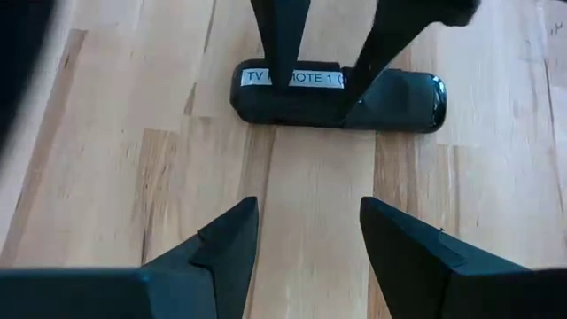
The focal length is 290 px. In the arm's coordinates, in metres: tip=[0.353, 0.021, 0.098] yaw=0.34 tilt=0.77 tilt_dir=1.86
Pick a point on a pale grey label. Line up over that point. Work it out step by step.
Pale grey label: at (310, 79)
Going straight down, the gripper lands at: (297, 241)
Gap right in the image ≈ 0.008 m
Gap up in the image ≈ 0.094 m
Image right, in the arm's axes = (cos(yaw), sin(yaw)) = (cos(0.34), sin(0.34)) = (0.943, 0.333)
Image up, in the arm's axes = (-sin(yaw), cos(yaw)) = (-0.333, 0.943)
Move = gap right × image right + gap up × image up = 0.008 × (0.943, 0.333) + 0.094 × (-0.333, 0.943) = (-0.024, 0.091) m
Goal = tip + move = (0.353, 0.021) + (-0.024, 0.091) = (0.329, 0.112) m
Distance to move = √((-0.024)² + 0.091²) = 0.094 m
Already lined up (within 0.02 m)? 0.094 ≥ 0.02, so no
